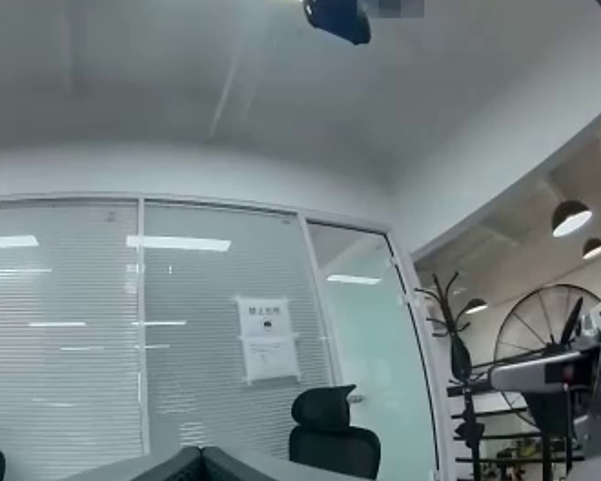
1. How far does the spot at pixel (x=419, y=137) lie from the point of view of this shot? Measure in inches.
About 104.9 inches from the camera.
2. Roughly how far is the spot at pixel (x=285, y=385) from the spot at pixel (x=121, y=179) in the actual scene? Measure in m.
~1.580 meters
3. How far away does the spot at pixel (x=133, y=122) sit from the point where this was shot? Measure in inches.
71.5 inches, roughly.
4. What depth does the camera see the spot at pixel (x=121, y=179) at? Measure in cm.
I'd say 149.2 centimeters.
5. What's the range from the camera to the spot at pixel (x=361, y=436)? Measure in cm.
Estimated at 75.3 centimeters.
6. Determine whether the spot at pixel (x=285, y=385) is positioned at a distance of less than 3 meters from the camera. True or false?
true
